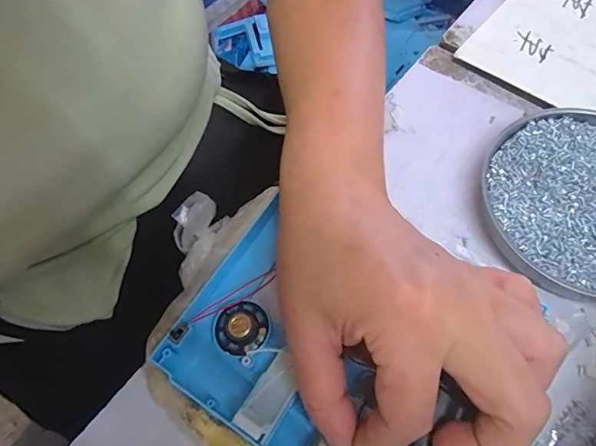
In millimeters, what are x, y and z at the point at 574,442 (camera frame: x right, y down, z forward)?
(149, 118, 232)

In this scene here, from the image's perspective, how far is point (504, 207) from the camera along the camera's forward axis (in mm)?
279

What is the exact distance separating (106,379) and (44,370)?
0.054m

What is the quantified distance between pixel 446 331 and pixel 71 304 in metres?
0.278

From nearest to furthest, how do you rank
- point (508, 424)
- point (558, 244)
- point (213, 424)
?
point (508, 424)
point (213, 424)
point (558, 244)

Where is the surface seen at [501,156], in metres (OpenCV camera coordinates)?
(0.144, -0.047, 0.298)

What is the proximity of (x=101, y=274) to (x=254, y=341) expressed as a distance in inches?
6.07

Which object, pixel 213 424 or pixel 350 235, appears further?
pixel 213 424

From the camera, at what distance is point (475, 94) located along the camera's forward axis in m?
0.344

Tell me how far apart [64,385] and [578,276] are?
441 millimetres

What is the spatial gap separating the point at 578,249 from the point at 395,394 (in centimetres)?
17.8

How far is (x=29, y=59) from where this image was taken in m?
0.185

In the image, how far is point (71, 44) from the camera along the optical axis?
0.624ft

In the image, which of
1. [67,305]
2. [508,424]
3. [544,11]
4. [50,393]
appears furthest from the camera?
[50,393]

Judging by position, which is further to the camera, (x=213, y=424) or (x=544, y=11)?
(x=544, y=11)

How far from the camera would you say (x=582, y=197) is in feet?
0.914

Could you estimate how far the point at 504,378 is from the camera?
0.507 ft

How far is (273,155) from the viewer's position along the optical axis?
0.436m

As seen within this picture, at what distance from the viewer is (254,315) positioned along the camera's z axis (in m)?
0.244

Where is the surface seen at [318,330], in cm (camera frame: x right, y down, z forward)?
(0.9, 4.3, 17.8)

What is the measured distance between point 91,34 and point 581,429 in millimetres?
313

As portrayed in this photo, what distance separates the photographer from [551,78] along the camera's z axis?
33.1 cm

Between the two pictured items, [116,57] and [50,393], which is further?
[50,393]
